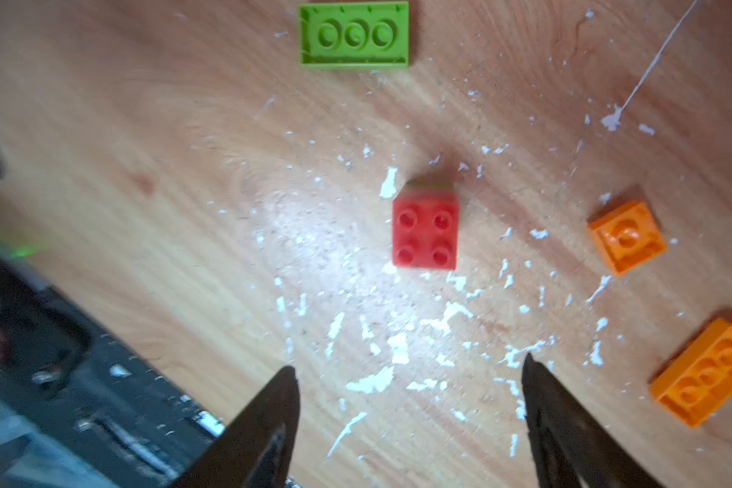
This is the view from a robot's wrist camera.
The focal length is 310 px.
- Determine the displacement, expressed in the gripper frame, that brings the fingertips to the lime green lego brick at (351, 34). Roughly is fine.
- It's 4cm left, 9cm up and 14cm forward.
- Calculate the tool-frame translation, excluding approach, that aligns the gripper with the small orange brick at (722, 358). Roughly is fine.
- It's 20cm right and 8cm down.
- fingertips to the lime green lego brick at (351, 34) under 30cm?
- Yes
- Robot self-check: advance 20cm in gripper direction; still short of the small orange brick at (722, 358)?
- No
